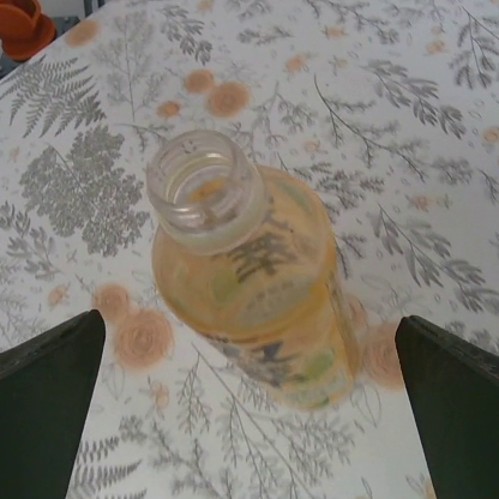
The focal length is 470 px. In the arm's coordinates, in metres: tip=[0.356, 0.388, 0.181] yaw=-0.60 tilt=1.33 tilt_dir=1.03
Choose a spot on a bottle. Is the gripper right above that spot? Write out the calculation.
Bottle: at (252, 290)
Where the gripper would land: (248, 325)
Gap right in the picture ≈ 0.005 m
Gap up in the picture ≈ 0.006 m
Picture right, in the arm's axes = (cos(yaw), sin(yaw)) = (cos(-0.60), sin(-0.60)) = (0.825, -0.565)
Picture up, in the arm's axes = (-sin(yaw), cos(yaw)) = (0.565, 0.825)
Move = gap right · picture right + gap up · picture up = 0.005 · (0.825, -0.565) + 0.006 · (0.565, 0.825) = (0.008, 0.002) m
New position = tip + move = (0.356, 0.388) + (0.008, 0.002) = (0.364, 0.390) m
Distance to move = √(0.008² + 0.002²) = 0.008 m
Lined up (within 0.02 m)? 0.008 < 0.02, so yes
